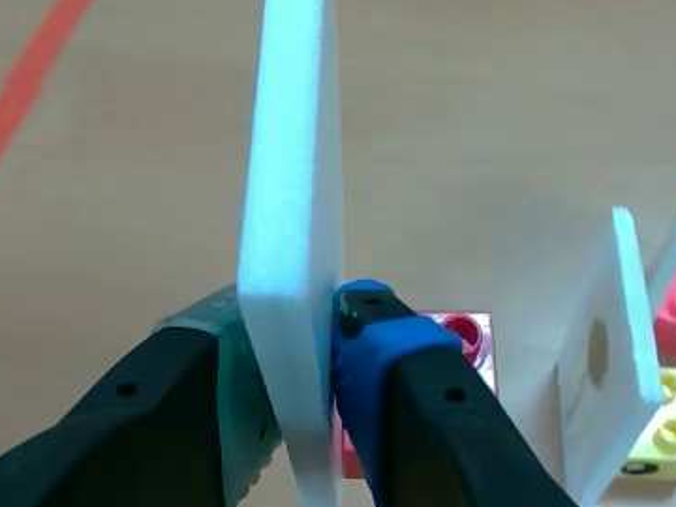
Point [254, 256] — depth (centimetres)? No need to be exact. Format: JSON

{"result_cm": 8}

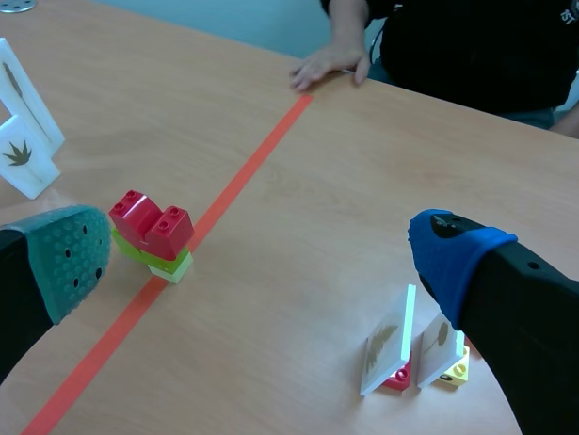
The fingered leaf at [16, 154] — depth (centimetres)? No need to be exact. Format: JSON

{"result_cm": 41}

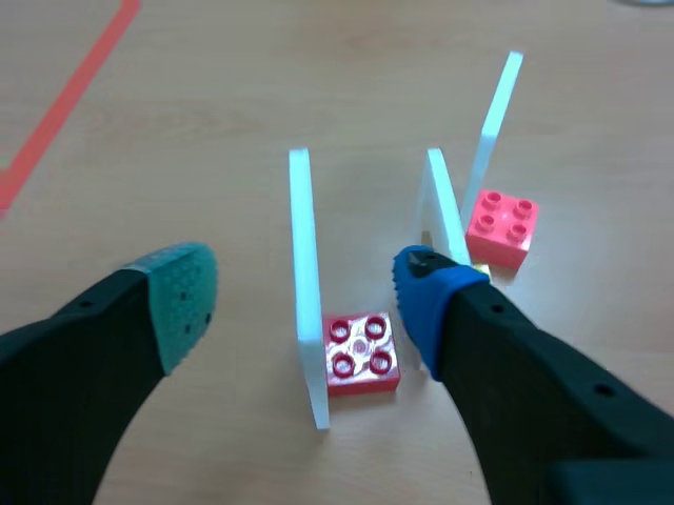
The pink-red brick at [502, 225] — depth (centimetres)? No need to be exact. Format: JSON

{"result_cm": 22}

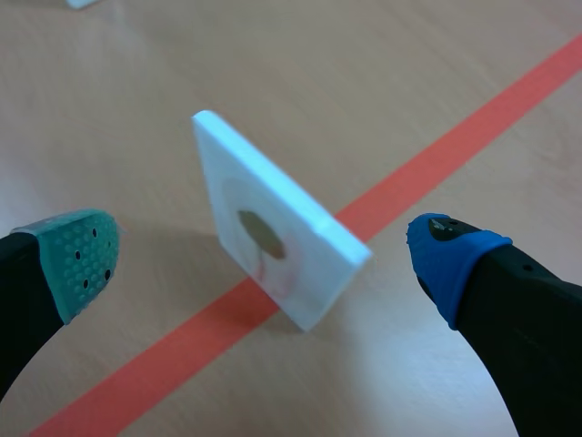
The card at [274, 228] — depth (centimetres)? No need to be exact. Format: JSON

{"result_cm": 10}

